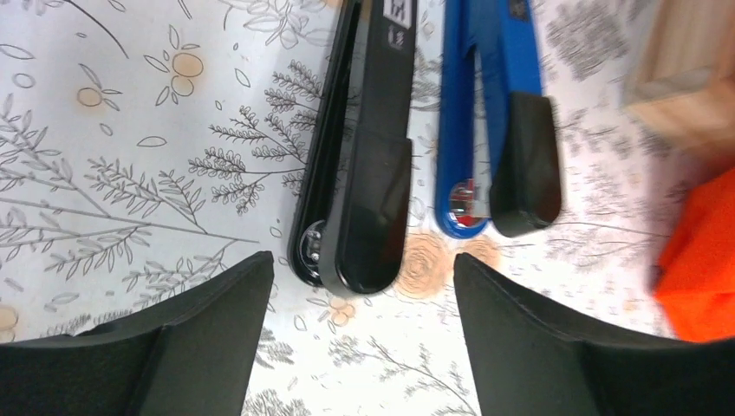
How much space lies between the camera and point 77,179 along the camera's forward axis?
0.516 ft

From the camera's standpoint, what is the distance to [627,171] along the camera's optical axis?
10.83 inches

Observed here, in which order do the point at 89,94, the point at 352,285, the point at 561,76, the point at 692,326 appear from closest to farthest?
the point at 352,285 < the point at 89,94 < the point at 561,76 < the point at 692,326

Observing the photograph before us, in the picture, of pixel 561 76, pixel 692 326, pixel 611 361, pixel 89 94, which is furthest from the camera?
pixel 692 326

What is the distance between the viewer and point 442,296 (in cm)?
22.3

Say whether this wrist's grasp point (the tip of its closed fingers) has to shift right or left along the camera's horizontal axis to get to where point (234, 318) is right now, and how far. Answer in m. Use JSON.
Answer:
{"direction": "left", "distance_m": 0.037}

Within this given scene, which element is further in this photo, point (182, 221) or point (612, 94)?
point (612, 94)

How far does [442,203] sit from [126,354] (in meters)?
0.175

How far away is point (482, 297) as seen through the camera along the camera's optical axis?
113 mm

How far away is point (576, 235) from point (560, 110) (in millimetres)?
87

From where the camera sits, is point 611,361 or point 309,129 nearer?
point 611,361

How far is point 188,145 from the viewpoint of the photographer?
0.563 feet

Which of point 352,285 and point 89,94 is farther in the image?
point 89,94

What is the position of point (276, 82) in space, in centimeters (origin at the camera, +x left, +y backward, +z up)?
(4.6, -18.4, 6.4)

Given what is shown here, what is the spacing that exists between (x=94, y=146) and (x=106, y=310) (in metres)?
0.072

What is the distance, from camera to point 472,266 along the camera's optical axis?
0.124 meters

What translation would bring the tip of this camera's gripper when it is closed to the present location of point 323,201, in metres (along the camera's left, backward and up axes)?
(0.020, -0.036, 0.024)

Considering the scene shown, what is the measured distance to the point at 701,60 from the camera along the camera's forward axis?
22.9 centimetres

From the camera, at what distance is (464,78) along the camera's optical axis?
0.210m

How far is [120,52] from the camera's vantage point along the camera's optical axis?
161 millimetres

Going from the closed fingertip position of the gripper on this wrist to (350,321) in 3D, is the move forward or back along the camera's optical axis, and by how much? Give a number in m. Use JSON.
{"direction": "forward", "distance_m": 0.054}

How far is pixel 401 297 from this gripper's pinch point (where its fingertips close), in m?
0.074

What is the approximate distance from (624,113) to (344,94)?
0.713 feet

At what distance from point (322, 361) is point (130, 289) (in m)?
0.099

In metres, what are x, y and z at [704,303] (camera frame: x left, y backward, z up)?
(-0.253, -0.279, -0.070)

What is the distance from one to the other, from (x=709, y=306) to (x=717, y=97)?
0.158 m

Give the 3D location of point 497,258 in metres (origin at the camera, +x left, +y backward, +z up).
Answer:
(-0.081, -0.236, -0.030)
